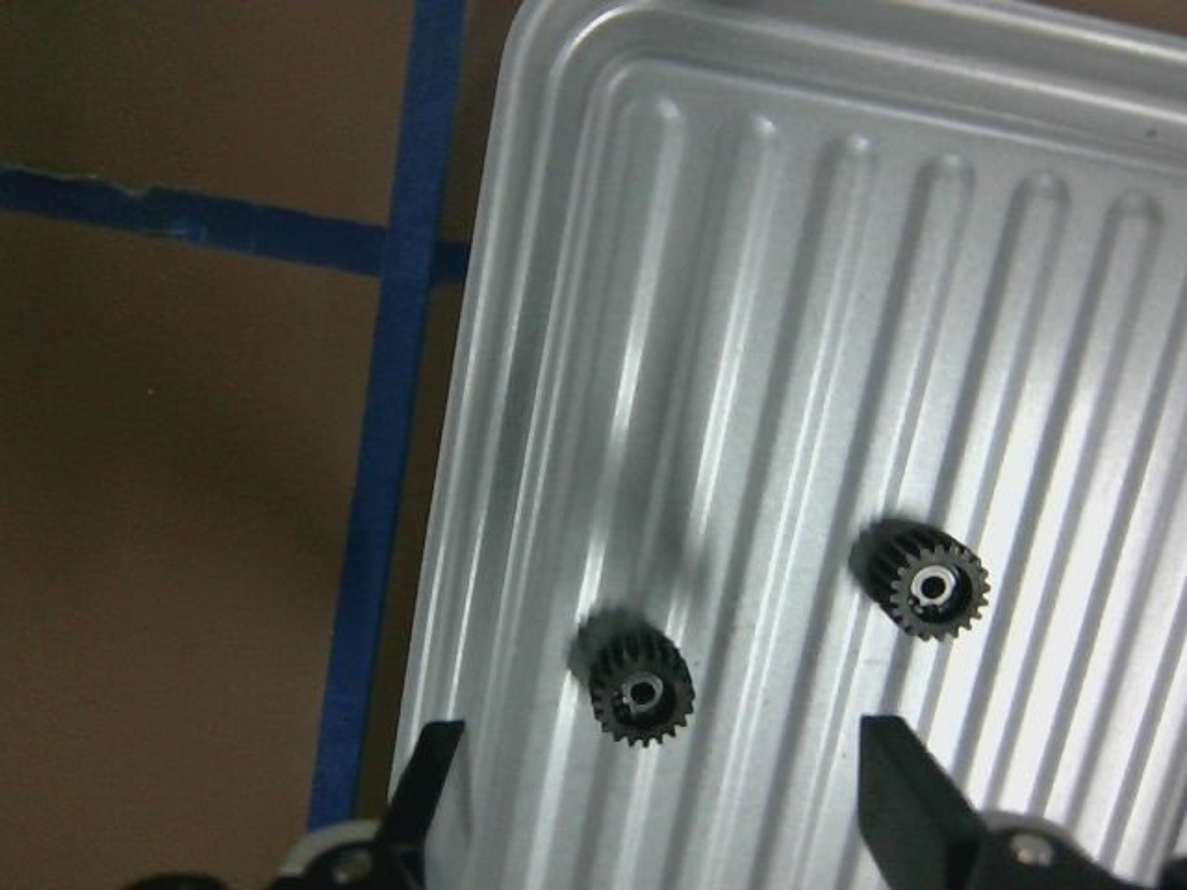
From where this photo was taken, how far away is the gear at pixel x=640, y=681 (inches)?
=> 7.1 inches
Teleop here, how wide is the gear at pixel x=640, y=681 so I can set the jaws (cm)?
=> 2.1 centimetres
